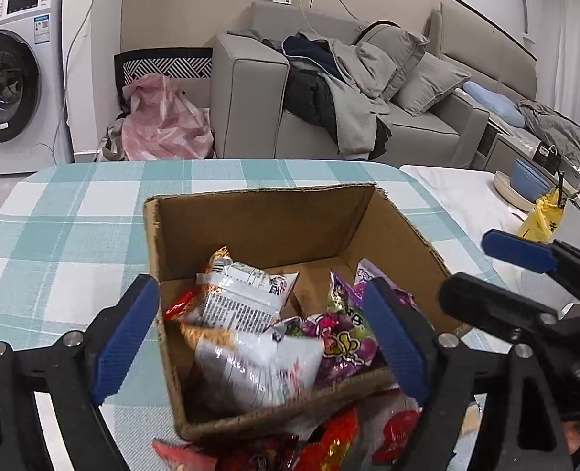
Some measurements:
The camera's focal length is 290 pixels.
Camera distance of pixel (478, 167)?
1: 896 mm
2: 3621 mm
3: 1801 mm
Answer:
3
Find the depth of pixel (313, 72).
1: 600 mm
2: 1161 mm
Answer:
2
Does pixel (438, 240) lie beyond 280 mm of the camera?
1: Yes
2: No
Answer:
1
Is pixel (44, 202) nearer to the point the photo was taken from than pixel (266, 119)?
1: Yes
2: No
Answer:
1
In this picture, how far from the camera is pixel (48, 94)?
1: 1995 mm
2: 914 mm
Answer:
2
